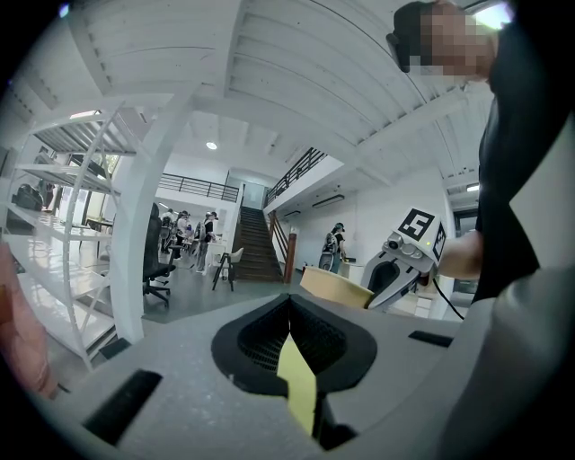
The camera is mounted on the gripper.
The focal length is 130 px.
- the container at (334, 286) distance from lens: 0.7 feet
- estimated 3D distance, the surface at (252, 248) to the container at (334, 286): 13.0 feet
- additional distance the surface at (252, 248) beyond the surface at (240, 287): 4.9 feet
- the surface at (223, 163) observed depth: 20.9 feet
